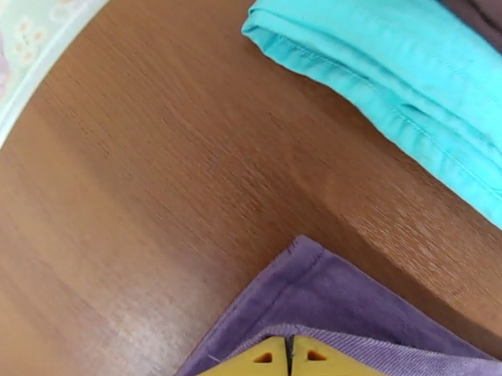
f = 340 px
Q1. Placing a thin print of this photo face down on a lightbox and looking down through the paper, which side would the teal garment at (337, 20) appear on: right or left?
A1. left

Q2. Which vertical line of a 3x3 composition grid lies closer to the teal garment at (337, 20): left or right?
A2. right

